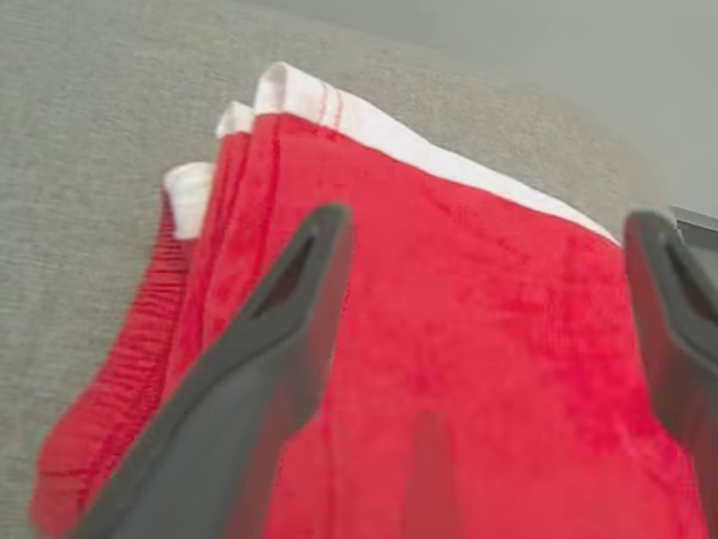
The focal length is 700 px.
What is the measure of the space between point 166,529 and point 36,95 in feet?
0.642

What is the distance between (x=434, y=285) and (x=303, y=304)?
119mm

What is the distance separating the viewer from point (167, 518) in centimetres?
7.0

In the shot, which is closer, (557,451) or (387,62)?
(557,451)

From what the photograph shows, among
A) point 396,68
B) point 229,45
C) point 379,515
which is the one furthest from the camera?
point 396,68

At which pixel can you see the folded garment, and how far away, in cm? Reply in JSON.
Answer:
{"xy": [468, 367], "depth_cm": 19.7}

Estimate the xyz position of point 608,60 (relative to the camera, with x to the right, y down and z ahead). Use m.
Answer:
(0.250, -0.212, 0.649)

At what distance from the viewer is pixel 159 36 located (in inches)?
10.24

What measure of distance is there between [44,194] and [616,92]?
23.88 inches

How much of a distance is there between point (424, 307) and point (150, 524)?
13.8 centimetres

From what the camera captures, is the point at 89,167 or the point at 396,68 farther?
the point at 396,68

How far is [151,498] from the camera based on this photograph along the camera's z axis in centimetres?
7.1

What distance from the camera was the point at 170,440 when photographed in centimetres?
7.6

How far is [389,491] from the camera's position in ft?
0.580

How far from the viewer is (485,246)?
0.218 metres

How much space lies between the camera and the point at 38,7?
0.250m

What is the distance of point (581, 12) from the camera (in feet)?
2.004

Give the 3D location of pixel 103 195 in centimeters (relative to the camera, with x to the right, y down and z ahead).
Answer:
(-7.3, -2.2, 21.6)
